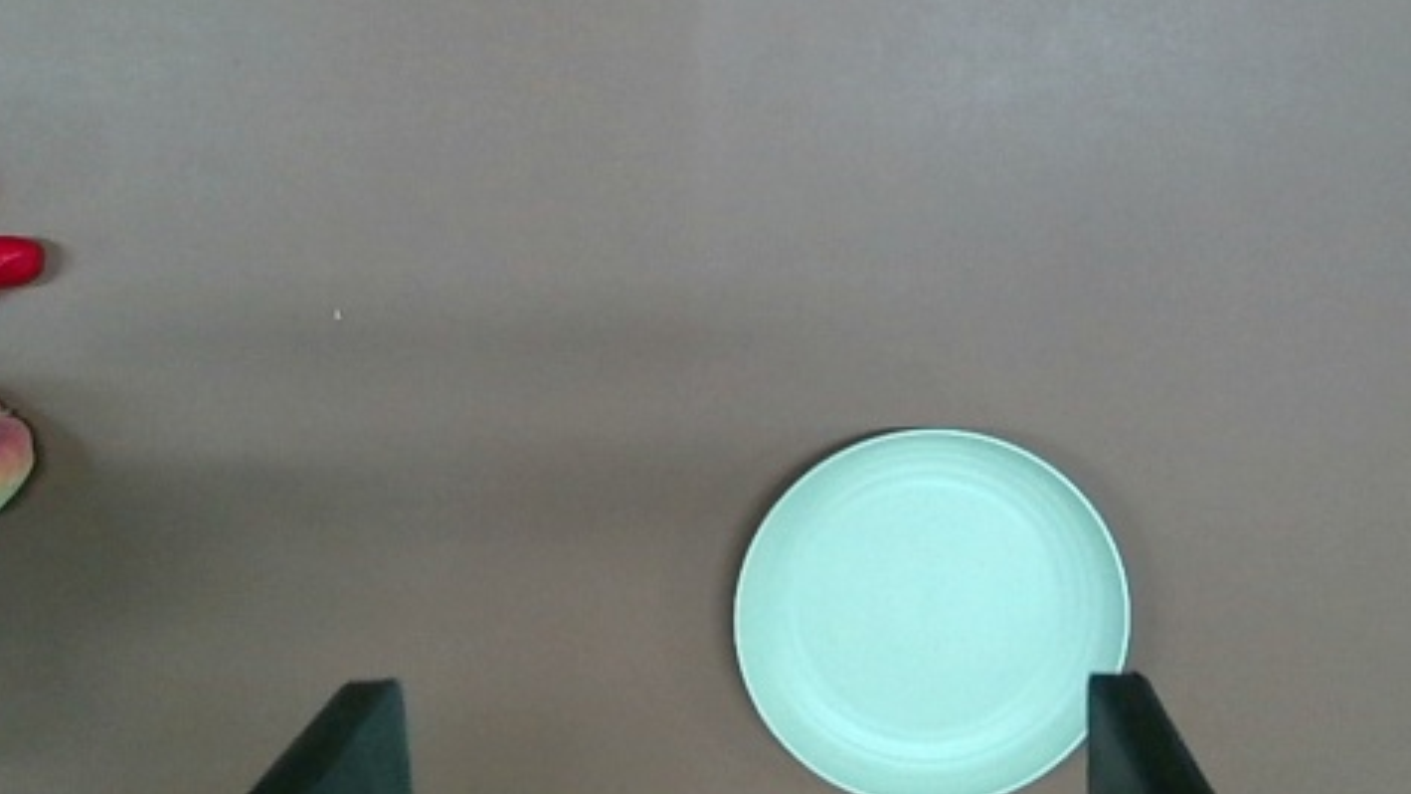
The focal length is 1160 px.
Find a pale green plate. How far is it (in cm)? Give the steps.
Position in the image: (932, 592)
Edges: (838, 782), (1022, 451)
Size in pixels = sqrt((1022 - 838)^2 + (782 - 451)^2) = 379 px
Actual size ≈ 21.7 cm
Distance = focal length * actual size / size in pixels = 1160 * 21.7 / 379 = 66.4 cm
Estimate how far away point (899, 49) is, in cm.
63.7
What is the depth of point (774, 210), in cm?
64.7
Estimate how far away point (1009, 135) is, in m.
0.641
